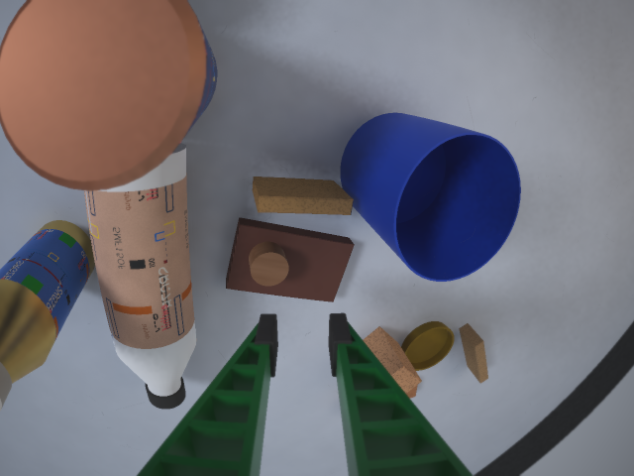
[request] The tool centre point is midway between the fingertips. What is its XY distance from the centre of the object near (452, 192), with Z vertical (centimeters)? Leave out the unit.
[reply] 9.8
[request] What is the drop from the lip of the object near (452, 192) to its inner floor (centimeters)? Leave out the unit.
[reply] 7.5
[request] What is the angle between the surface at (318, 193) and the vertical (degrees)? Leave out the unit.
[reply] 1
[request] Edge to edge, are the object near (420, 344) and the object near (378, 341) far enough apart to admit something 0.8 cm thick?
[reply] No
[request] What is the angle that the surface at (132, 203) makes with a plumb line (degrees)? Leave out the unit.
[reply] 80
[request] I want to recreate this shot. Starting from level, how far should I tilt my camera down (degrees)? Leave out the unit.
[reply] 61
